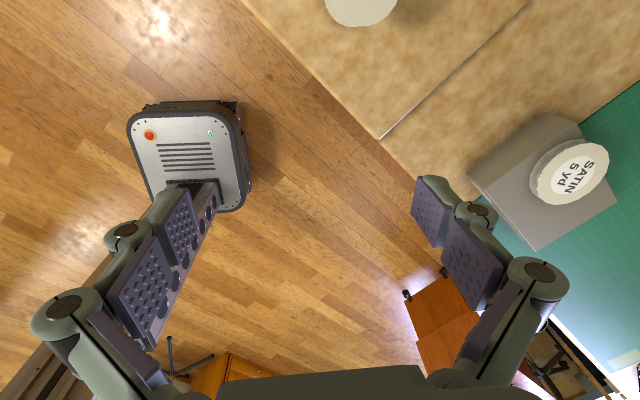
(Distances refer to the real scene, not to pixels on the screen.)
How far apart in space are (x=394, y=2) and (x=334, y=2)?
6.6 cm

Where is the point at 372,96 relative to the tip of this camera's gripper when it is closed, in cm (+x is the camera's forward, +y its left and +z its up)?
(29.6, -8.7, 15.9)

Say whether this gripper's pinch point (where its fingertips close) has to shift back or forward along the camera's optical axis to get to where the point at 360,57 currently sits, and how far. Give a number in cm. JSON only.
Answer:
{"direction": "forward", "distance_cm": 26.8}

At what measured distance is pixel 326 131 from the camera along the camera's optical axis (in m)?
1.394

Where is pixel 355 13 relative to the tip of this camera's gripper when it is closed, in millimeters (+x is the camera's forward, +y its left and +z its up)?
(177, -46, 207)

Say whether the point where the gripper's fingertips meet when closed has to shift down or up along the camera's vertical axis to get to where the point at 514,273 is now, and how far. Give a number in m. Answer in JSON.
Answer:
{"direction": "down", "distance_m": 0.022}

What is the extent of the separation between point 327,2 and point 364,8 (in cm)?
8.0

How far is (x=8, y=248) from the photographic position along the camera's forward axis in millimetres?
1626

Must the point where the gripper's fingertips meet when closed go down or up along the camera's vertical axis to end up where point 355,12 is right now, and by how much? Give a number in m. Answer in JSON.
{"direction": "up", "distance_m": 0.208}

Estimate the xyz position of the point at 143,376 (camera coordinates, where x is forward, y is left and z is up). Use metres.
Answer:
(0.062, 0.038, -0.038)

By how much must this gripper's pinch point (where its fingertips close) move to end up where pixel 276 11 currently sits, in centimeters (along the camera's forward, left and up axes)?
(23.3, 5.0, 24.7)

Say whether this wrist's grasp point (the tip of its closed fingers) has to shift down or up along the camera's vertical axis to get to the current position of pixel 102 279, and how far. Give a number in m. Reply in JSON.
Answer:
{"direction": "down", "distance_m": 0.024}

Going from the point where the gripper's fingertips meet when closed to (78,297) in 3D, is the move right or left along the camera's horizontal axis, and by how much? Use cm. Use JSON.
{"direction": "left", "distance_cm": 5.9}

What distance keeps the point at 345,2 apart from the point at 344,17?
1.4cm

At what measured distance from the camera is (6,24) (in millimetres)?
1100

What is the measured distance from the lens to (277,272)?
1.851 metres

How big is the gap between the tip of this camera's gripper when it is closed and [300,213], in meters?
1.495

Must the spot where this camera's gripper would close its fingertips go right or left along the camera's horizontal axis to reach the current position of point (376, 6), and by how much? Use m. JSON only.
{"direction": "right", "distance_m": 0.069}

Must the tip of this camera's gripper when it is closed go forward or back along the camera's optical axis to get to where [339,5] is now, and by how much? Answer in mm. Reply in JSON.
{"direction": "forward", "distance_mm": 172}

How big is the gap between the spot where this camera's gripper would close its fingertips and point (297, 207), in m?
1.473
